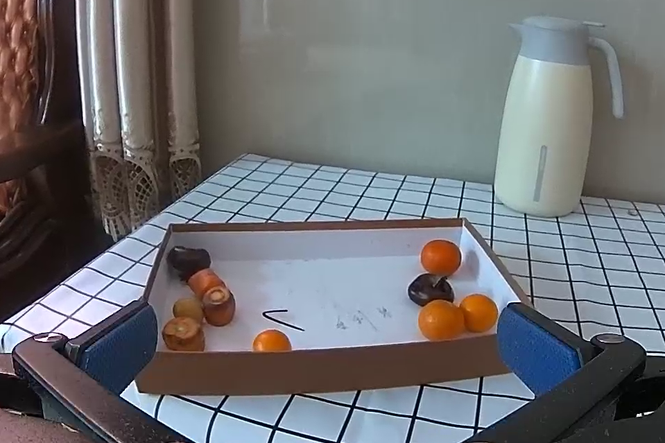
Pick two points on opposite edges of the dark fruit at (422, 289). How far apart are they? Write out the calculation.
True size: about 4.2 cm
Endpoints: (407, 292), (450, 285)
Size in pixels = sqrt((450 - 407)^2 + (292 - 285)^2) = 44 px
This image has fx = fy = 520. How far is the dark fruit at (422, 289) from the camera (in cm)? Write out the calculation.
Distance = focal length * true size / size in pixels = 520 * 4.2 / 44 = 49.6 cm
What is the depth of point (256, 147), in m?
0.920
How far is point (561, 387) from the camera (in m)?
0.077
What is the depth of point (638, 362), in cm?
8.1
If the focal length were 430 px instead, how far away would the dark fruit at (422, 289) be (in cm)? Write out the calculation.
Distance = focal length * true size / size in pixels = 430 * 4.2 / 44 = 41.0 cm
